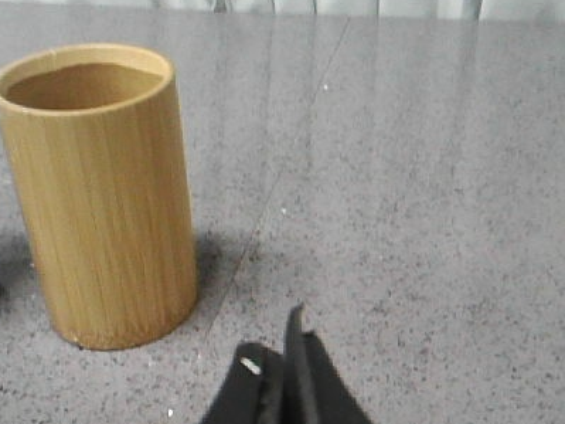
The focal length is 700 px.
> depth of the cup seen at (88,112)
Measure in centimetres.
28.6 cm
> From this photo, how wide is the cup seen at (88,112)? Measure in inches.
3.0 in
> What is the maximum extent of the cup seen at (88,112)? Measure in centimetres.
15.1 cm
